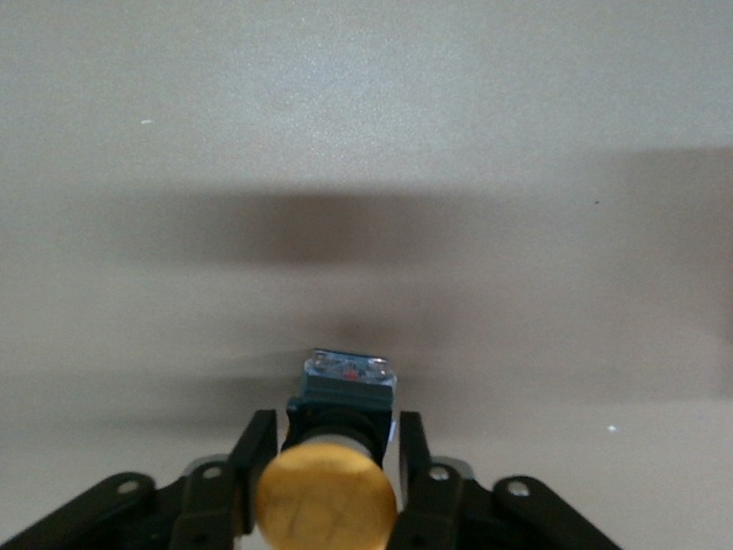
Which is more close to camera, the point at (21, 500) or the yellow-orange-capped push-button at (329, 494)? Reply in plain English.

Of the two, the point at (21, 500) and the yellow-orange-capped push-button at (329, 494), the one nearest the camera is the yellow-orange-capped push-button at (329, 494).

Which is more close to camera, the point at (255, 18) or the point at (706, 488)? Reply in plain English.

Of the two, the point at (255, 18) and the point at (706, 488), the one nearest the camera is the point at (255, 18).

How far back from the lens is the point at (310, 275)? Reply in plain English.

As far as I can tell, the point at (310, 275) is 7.1 in from the camera.

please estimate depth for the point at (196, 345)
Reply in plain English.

As far as I can tell, the point at (196, 345) is 7.3 in from the camera.

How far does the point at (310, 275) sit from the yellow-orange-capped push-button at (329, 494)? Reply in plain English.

Measured in 3D, the distance from the yellow-orange-capped push-button at (329, 494) to the point at (310, 275) is 3.5 in.

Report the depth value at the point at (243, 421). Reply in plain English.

The depth of the point at (243, 421) is 7.6 in.

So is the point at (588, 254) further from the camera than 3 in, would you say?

Yes

